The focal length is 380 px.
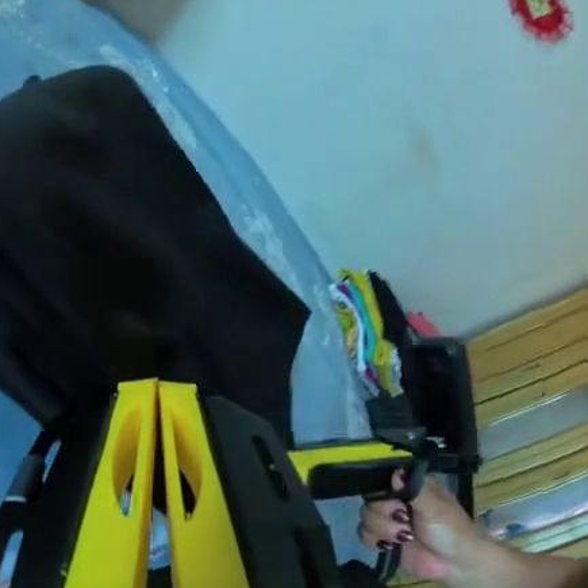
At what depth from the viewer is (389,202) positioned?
188.0 cm

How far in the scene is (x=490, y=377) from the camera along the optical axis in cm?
247.8

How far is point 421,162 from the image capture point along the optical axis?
5.770 feet

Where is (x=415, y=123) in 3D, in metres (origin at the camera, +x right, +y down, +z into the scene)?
(0.554, -0.738, 1.623)

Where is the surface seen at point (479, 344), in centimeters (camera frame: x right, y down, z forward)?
(133.5, 27.7, 266.4)

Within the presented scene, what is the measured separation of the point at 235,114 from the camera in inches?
57.72

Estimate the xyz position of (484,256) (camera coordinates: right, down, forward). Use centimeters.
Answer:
(112.7, -26.6, 222.2)

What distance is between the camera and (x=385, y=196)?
1.857 meters

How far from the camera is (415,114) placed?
1.595 metres

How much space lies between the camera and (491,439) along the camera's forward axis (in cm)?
222.9

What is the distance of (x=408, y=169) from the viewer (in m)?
1.777

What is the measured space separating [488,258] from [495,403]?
89.1 cm

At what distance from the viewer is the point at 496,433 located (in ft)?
7.359
